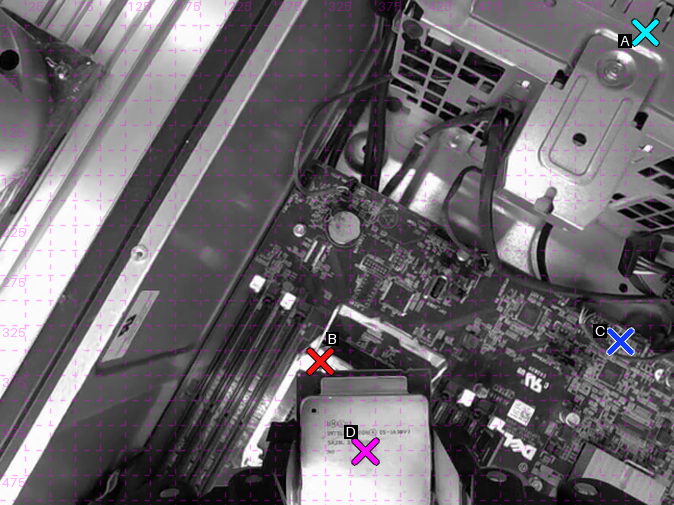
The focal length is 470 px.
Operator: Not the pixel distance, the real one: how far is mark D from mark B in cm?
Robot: 12.6cm.
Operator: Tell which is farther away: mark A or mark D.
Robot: Mark A.
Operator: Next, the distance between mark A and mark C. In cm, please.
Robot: 16.9cm.
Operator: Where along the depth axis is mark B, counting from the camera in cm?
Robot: 27.0cm.
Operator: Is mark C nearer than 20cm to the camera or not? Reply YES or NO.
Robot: NO.
